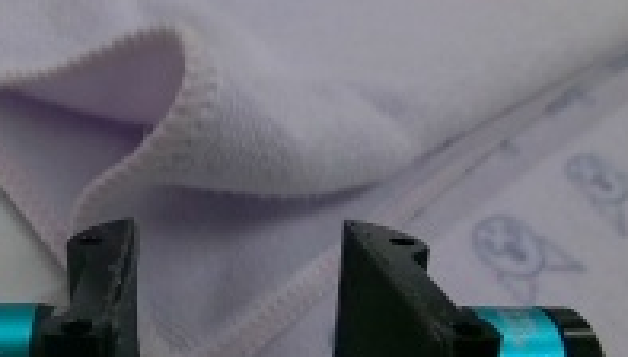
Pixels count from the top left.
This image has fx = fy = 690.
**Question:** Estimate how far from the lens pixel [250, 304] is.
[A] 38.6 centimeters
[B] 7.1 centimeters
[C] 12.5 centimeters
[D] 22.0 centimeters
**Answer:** C

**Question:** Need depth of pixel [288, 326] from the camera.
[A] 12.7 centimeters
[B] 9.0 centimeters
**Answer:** A

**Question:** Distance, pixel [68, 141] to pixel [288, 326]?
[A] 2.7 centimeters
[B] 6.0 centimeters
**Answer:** B

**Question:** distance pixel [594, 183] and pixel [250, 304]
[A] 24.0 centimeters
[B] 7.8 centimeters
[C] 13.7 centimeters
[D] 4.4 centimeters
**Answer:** C

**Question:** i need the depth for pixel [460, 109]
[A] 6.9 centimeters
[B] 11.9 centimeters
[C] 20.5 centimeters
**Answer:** C

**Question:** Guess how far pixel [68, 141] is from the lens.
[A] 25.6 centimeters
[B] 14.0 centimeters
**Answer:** B

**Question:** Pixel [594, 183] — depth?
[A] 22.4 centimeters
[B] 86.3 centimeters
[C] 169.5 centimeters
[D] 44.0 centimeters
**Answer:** A

